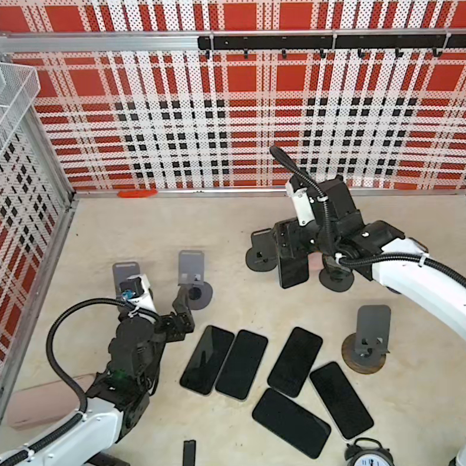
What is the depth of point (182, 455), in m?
0.801
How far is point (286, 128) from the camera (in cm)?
113.1
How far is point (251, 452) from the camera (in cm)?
80.9
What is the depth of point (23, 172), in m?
1.071
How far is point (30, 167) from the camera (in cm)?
109.5
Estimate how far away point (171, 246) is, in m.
1.129
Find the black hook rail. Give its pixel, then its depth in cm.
(244, 43), 90.4 cm
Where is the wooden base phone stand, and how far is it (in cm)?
(366, 350), 87.1 cm
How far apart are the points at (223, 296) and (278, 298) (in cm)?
13.0
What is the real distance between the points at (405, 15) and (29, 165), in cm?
94.2
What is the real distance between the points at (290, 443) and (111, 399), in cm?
36.3
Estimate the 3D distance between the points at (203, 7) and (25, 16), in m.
0.369
